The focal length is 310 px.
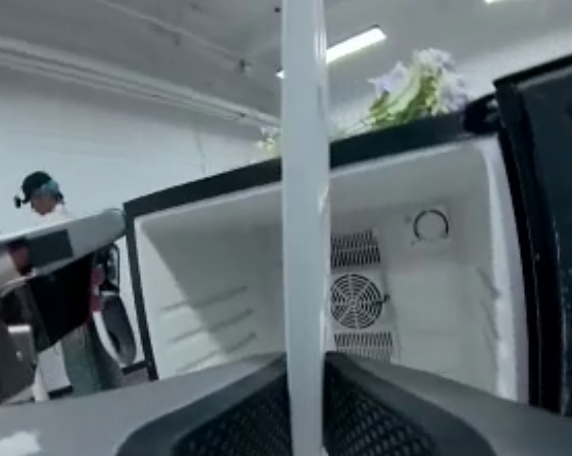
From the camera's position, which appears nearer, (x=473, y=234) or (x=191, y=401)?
(x=191, y=401)

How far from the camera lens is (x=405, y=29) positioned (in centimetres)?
378.6

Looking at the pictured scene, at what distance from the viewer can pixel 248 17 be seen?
11.517ft

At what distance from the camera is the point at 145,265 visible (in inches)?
14.49

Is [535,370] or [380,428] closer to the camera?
[380,428]

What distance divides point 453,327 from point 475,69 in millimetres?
4352

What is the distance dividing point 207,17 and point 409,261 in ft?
13.64

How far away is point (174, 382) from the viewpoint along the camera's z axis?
8.4 centimetres

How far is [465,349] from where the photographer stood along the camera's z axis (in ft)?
1.26

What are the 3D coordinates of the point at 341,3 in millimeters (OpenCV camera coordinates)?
(637, -2811, 3306)

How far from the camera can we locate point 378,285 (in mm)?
441

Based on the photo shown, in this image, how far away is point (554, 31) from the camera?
105.48 inches

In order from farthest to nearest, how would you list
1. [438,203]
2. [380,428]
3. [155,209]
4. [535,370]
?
[438,203]
[155,209]
[535,370]
[380,428]

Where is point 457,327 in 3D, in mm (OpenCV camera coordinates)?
(237, 143, 389)

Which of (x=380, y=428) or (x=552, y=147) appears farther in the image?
(x=552, y=147)

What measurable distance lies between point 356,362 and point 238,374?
0.04 meters

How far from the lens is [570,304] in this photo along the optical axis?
0.12 metres

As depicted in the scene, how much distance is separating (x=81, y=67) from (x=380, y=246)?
3297 mm

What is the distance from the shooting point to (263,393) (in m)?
0.09

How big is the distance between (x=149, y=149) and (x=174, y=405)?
12.652 ft

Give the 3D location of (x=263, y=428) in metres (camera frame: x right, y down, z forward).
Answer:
(-0.008, 0.061, 0.087)

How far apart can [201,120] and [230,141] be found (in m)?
0.53

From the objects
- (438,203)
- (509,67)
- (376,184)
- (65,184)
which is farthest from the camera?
(509,67)
